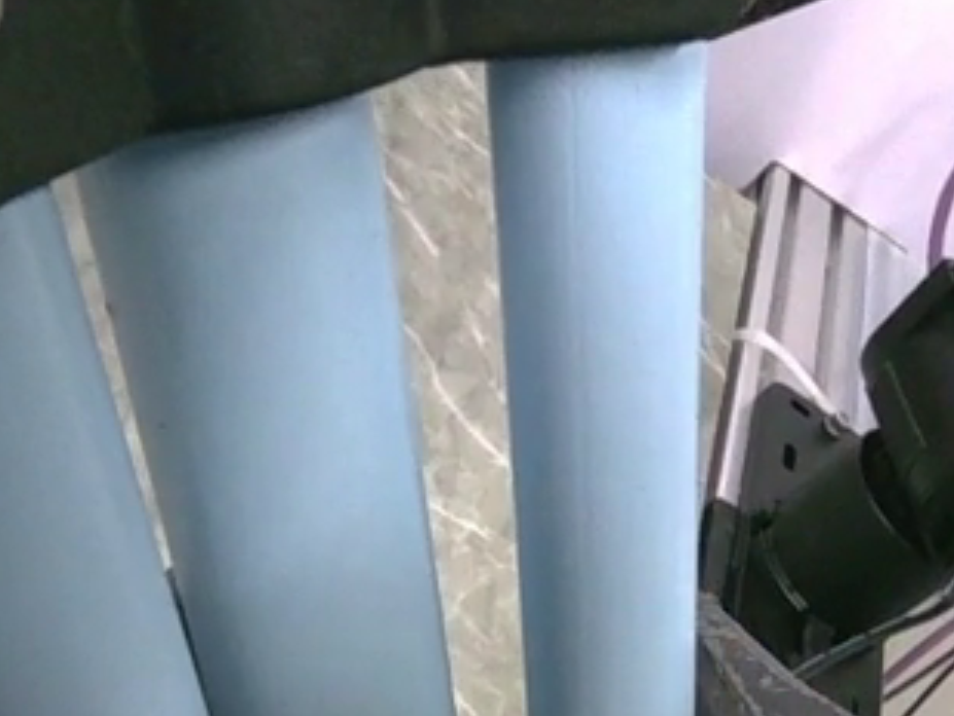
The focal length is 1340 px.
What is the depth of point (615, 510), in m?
0.083
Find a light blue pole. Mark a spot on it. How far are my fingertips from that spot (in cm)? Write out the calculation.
Where the fingertips would meet: at (438, 597), depth ≈ 14.9 cm
Light blue pole: at (591, 115), depth ≈ 7.2 cm
Forward = object depth - fingertip depth = 7.2 - 14.9 = -7.7 cm
Right of the fingertips ≈ 1.1 cm
Down from the fingertips ≈ -3.5 cm
Total distance = √(forward² + right² + down²) = √((-7.7)² + 1.1² + (-3.5)²) = 8.5 cm
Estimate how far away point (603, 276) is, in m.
0.076
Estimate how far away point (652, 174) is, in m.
0.074
